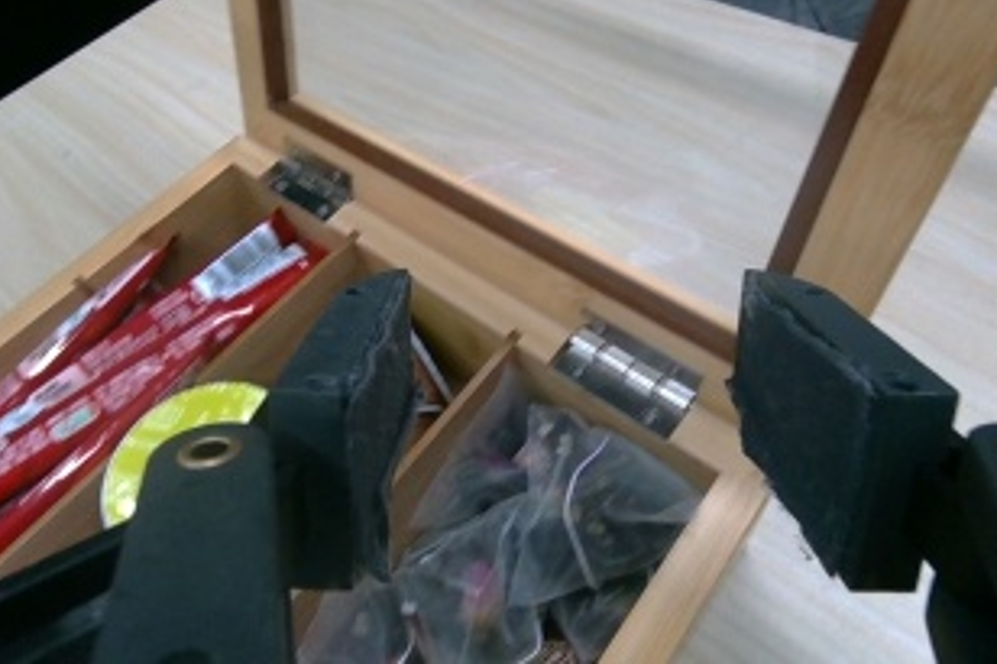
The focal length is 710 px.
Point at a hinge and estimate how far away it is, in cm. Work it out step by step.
Location: (623, 364)
Edges: (572, 335), (685, 410)
Size in pixels = √((685 - 572)² + (410 - 335)²) = 136 px
Actual size ≈ 3.8 cm
Distance from the camera = focal length × actual size / size in pixels = 710 × 3.8 / 136 = 19.8 cm
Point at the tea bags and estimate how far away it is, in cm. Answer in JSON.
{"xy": [542, 519], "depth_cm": 18.1}
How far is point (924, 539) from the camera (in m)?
0.068
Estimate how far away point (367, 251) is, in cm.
23.4
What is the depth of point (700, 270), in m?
0.301
